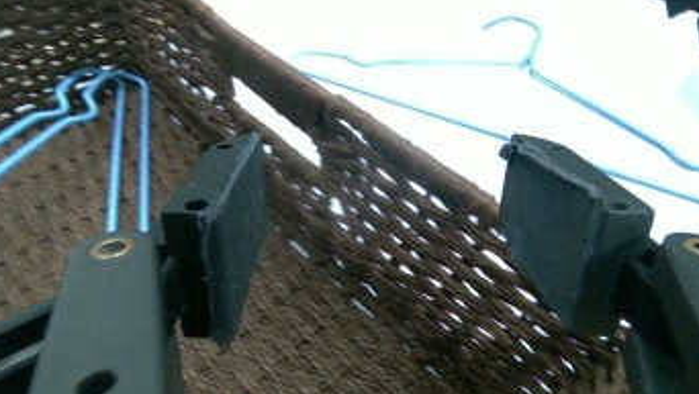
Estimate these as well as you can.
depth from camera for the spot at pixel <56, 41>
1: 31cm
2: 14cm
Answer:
1
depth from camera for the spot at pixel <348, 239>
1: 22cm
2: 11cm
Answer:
1
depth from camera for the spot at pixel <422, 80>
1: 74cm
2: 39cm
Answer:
2
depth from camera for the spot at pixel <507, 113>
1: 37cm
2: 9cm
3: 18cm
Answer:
1
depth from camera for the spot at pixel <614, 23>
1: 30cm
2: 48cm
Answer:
2
